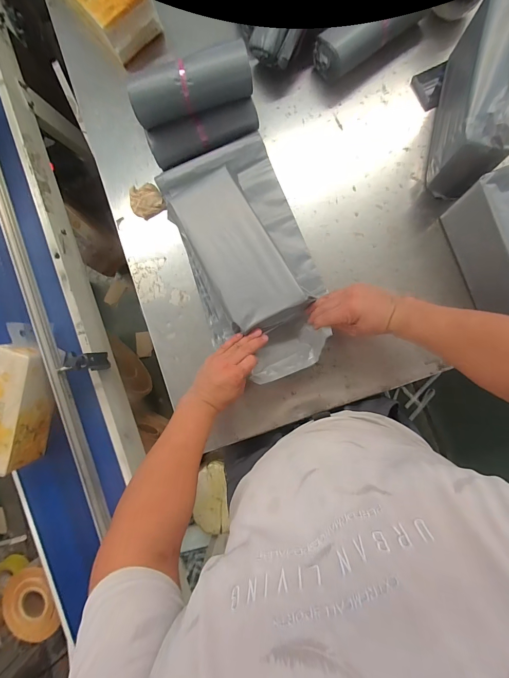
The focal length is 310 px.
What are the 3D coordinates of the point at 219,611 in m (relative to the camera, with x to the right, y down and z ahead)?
(-0.026, 0.203, 0.229)

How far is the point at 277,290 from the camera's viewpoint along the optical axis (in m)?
0.550

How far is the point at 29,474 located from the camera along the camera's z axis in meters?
0.882

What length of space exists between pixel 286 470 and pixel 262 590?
13.7cm

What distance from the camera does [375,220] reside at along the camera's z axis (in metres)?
0.653

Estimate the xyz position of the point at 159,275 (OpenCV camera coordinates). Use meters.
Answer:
(-0.217, -0.145, 0.699)

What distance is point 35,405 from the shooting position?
799mm

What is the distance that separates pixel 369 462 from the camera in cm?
30.2

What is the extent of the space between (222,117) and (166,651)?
2.692 ft

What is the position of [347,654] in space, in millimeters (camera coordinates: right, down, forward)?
(50, 170, 166)

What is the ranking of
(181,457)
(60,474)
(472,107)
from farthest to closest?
(60,474) > (472,107) > (181,457)

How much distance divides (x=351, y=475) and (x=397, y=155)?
0.688 metres

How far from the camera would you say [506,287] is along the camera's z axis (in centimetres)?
52.0

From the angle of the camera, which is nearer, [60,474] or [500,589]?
[500,589]

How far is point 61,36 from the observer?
2.596 ft

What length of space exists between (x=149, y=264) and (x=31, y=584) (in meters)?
1.242

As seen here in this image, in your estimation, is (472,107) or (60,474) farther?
(60,474)

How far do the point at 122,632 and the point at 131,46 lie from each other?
3.537ft

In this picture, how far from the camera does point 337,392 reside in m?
0.634

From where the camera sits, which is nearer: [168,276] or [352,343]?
[352,343]

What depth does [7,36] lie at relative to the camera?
3.166 feet

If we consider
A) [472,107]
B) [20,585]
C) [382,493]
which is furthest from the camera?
[20,585]

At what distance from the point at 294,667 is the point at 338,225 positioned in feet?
2.202
